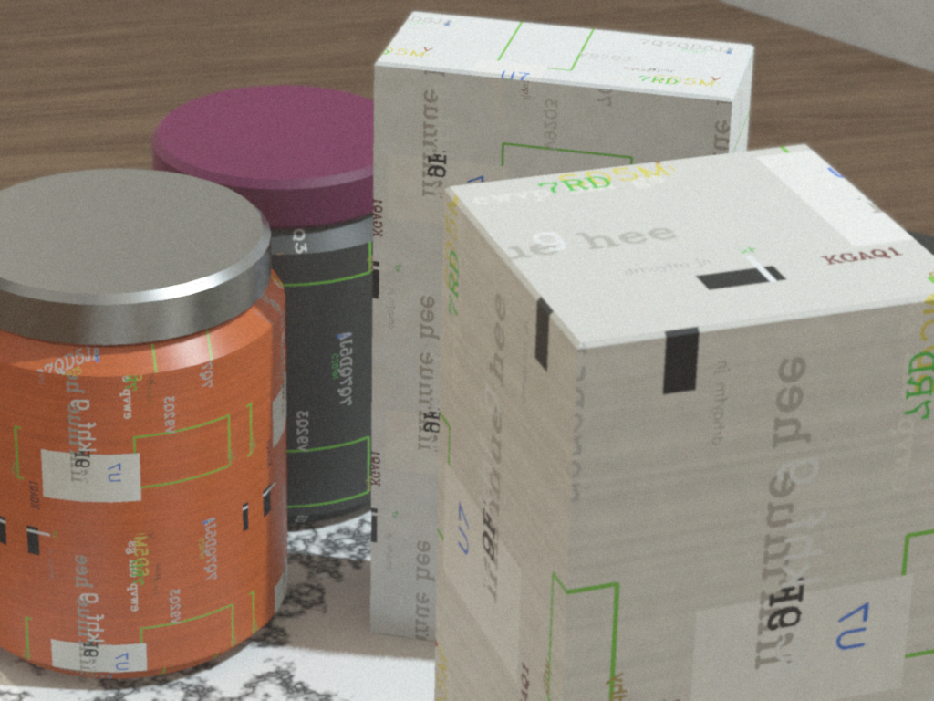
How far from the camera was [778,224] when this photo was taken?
1.687ft

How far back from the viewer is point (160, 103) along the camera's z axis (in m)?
3.635

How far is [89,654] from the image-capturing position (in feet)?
2.423

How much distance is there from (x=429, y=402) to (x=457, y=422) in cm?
19.7

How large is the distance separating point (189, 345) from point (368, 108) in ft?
0.449

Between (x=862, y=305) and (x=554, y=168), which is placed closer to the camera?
(x=862, y=305)

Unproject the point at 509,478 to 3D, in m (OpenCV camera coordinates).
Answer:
(0.008, 0.023, 0.512)

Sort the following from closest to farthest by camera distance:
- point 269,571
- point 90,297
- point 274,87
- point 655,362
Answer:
point 655,362
point 90,297
point 269,571
point 274,87

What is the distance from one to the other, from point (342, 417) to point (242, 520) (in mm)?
74

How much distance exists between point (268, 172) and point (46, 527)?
12.0cm

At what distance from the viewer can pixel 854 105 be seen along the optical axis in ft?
12.075

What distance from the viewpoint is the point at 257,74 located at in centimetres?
373.3

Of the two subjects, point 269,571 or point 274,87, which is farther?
point 274,87

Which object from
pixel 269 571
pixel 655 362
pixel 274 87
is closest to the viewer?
pixel 655 362

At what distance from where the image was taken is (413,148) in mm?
704

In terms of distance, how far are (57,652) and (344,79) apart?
9.890 ft

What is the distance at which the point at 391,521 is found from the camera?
0.753 meters

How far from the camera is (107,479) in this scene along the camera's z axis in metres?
0.715

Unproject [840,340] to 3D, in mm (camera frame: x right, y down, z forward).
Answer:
(64, -2, 486)

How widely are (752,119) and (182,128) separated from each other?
2.871 meters

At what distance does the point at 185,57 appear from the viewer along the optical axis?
378.4 cm

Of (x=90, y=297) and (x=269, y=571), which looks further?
(x=269, y=571)

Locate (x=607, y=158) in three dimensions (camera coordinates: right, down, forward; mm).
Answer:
(34, -47, 693)
